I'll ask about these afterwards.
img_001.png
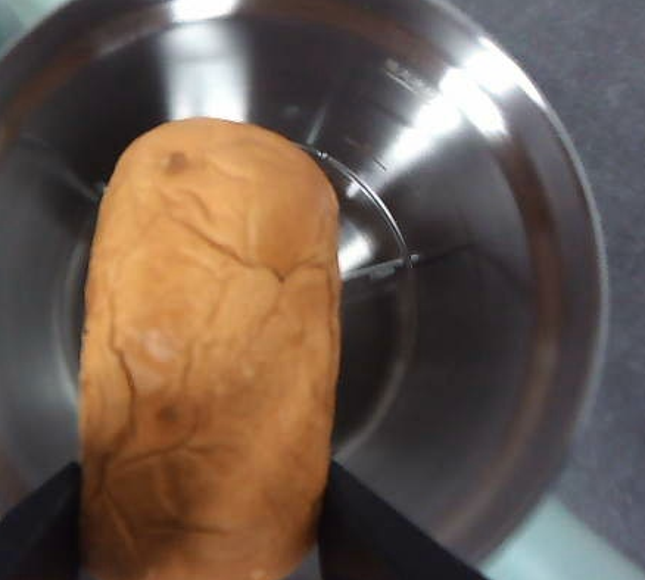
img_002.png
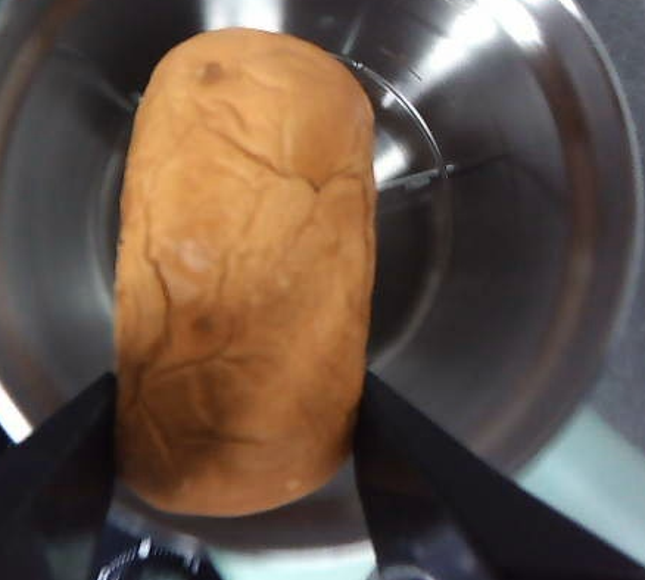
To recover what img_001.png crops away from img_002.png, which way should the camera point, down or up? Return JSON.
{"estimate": "down"}
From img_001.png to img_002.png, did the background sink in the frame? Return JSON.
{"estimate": "no"}
